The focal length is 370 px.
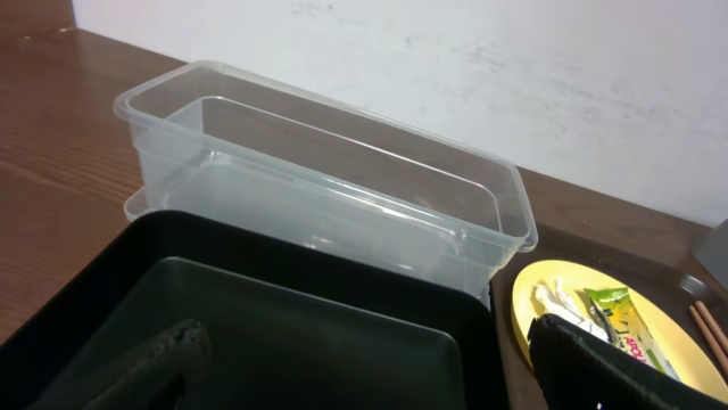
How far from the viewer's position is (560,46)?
1.655 feet

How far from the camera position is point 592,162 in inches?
23.11

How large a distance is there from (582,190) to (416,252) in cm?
45.1

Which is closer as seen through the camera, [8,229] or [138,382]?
[138,382]

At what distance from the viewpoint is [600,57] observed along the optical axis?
1.657 feet

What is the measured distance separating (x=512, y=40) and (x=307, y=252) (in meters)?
0.429

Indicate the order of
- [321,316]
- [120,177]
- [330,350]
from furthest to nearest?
[120,177] > [321,316] > [330,350]

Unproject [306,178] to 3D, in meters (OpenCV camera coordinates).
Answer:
(-0.042, -0.019, 0.255)

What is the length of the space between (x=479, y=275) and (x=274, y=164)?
0.567 ft

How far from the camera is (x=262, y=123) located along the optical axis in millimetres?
379

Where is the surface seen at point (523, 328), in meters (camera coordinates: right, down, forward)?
(0.133, 0.104, 0.312)

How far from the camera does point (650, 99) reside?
525 millimetres

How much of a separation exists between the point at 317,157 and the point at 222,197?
12.6 cm

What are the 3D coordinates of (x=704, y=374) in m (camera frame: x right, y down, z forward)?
(0.290, 0.145, 0.315)

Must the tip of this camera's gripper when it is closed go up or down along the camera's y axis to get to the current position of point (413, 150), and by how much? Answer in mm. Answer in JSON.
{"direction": "up", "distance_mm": 88}

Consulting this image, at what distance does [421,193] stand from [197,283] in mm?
227

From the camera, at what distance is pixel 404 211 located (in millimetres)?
257

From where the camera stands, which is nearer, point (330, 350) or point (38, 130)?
point (330, 350)

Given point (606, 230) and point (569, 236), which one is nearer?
point (569, 236)

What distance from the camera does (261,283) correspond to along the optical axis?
28.8cm

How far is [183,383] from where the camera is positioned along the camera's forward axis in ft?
0.274

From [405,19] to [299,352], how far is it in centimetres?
45.8

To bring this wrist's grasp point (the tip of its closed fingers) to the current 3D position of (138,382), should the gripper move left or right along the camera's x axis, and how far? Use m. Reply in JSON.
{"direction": "left", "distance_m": 0.041}

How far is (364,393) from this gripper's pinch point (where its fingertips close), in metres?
0.171

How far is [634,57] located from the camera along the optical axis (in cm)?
50.0

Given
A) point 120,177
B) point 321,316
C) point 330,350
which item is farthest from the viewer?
point 120,177

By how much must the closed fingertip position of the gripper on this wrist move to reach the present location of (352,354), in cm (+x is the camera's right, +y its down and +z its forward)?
(-1.0, 7.1, 16.5)
